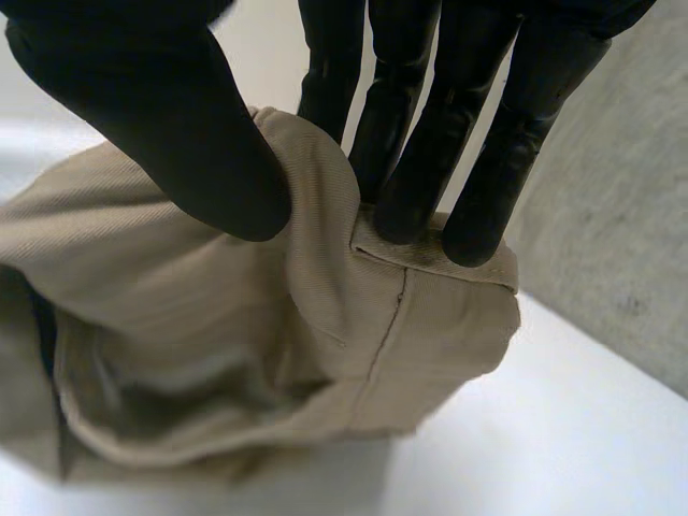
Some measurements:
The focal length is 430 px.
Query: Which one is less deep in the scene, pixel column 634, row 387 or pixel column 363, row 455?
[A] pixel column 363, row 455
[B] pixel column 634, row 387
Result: [A]
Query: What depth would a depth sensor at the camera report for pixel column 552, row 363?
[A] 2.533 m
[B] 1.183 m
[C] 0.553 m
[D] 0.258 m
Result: [C]
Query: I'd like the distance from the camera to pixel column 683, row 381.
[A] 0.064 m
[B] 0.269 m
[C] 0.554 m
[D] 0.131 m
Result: [C]
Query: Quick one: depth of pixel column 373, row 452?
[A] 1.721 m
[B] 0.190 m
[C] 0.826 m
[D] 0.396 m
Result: [D]
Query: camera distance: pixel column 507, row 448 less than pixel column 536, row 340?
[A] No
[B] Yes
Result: [B]
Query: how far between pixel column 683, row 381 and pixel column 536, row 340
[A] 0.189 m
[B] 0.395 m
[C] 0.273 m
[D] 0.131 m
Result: [A]
